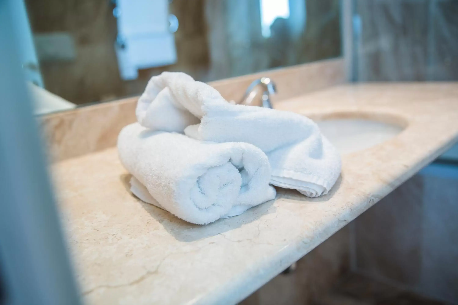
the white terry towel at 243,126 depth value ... 66 centimetres
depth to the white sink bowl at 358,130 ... 113 centimetres
